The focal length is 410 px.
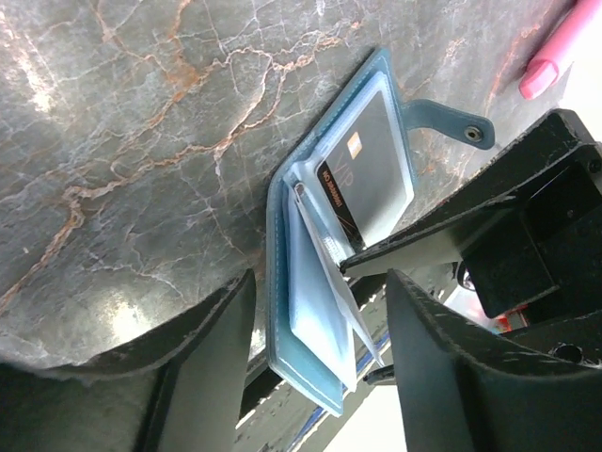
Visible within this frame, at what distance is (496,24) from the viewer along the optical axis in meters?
0.29

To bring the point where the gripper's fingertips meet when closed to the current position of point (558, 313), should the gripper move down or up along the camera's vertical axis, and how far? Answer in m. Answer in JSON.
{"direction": "down", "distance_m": 0.020}

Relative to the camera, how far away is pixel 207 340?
8.6 cm

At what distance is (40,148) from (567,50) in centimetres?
45.0

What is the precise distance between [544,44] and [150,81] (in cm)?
41.4

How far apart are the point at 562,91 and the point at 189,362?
2.179ft

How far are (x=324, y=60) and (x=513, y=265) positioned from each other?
0.13 metres

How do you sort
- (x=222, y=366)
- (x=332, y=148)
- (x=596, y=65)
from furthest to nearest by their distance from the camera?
1. (x=596, y=65)
2. (x=332, y=148)
3. (x=222, y=366)

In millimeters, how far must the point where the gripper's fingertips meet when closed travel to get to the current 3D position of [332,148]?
61

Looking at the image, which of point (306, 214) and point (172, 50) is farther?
point (306, 214)

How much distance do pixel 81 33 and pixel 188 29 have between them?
0.03 meters

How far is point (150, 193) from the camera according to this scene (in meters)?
0.13

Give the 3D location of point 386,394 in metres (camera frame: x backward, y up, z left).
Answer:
(-0.381, -0.159, -0.081)

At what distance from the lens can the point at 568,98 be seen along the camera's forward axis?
607 millimetres

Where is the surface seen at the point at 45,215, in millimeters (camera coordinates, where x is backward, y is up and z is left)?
(-108, 3, 66)

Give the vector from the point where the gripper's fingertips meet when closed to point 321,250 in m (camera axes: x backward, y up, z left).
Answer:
(-0.027, 0.009, -0.002)

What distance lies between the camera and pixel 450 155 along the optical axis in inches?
12.23

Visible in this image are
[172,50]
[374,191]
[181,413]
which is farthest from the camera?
[374,191]

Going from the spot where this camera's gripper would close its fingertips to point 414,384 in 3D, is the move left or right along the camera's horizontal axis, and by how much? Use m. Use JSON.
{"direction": "right", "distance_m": 0.019}

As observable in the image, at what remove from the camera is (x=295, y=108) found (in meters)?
0.16

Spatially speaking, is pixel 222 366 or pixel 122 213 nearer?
pixel 222 366

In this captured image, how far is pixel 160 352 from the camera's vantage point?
7.8 cm

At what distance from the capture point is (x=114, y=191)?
0.12m

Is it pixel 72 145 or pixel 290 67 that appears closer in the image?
pixel 72 145

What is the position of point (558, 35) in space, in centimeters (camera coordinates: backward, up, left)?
(-38.7, 19.0, -25.6)

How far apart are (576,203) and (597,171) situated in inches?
0.74

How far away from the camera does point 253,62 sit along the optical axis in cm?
14.0
